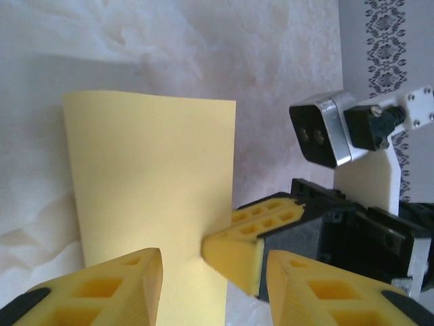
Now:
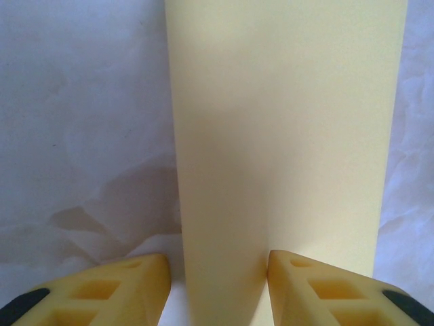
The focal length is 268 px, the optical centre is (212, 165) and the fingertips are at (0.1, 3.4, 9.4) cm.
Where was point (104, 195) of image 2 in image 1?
[38, 217]
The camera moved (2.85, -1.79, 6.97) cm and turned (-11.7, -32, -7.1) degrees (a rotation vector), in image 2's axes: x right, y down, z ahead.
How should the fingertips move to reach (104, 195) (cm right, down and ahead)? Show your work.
In image 1: (38, 217)
Lens distortion: small
With the camera's turn undone = (38, 217) rotated by (11.7, 32, 7.1) degrees = (207, 147)
Disparity in x = 207 - 104 = 103 px
Pixels from centre = 207 - 212 = -5 px
Depth = (focal length * move right - pixels from centre * move ahead) / disparity = (268 * 2.85 - (-5) * 6.97) / 103 = (763.8 - (-34.85)) / 103 = 798.65 / 103 = 7.8 cm
Right of the camera = (x - centre x) * depth / focal length = (104 - 212) * 7.8 / 268 = -3.1 cm
Down from the camera = (y - centre y) * depth / focal length = (195 - 165) * 7.8 / 268 = 0.9 cm
From the fingertips = (right, down, depth) - fingertips = (-3.1, 0.9, 7.8) - (0.1, 3.4, 9.4) = (-3.2, -2.5, -1.6) cm
Is that point where the fingertips would close? no
